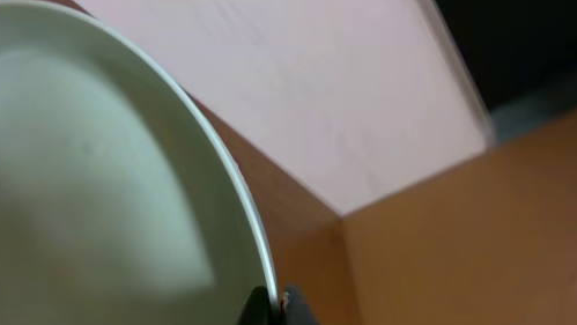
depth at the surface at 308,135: 74.9 cm
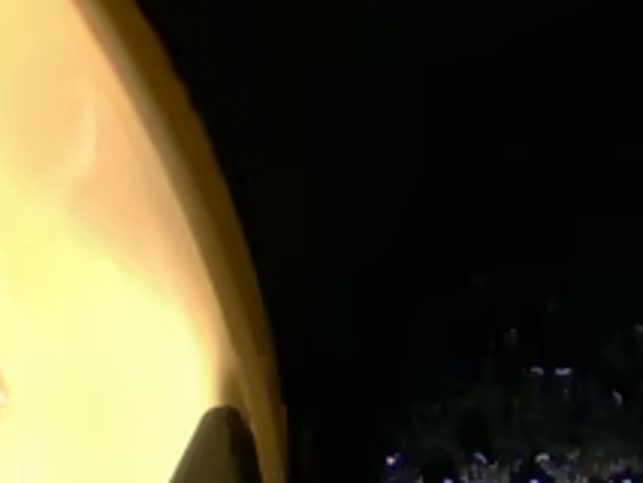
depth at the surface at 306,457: 8.4 cm
